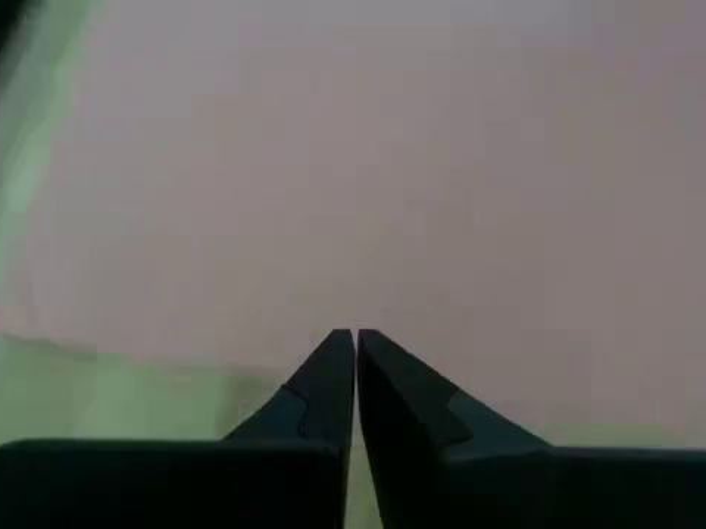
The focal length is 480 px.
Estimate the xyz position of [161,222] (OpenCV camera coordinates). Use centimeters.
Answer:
(-7.0, -1.5, 16.8)

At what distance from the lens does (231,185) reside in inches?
6.63

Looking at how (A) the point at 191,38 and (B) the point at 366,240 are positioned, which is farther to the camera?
(A) the point at 191,38

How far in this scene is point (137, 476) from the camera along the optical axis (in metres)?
0.033

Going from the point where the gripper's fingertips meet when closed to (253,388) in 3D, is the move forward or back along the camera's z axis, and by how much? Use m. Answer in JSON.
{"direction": "forward", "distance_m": 0.035}

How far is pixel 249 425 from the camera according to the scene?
0.061m

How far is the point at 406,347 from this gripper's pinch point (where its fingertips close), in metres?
0.039

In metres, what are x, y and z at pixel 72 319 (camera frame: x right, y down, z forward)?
(-0.099, 0.020, 0.160)

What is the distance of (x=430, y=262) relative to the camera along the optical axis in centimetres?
15.3

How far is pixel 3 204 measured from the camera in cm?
17.5

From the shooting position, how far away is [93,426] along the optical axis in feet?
0.481

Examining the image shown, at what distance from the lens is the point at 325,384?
0.074 m

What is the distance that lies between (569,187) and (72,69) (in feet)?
0.657

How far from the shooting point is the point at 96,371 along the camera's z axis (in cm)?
15.3

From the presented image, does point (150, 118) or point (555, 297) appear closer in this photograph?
point (555, 297)

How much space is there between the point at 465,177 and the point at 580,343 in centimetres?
6.1

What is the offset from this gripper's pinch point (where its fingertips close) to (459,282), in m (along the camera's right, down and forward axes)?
(0.032, -0.015, 0.041)

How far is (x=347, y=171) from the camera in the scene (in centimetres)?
16.4

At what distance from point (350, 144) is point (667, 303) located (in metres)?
0.107

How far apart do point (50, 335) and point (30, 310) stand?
0.014 m

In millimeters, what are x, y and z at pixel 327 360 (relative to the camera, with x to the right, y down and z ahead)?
(-5, 17, 84)

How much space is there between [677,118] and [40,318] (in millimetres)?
222

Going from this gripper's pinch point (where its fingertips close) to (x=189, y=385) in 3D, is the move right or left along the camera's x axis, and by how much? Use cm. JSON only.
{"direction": "left", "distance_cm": 5.3}
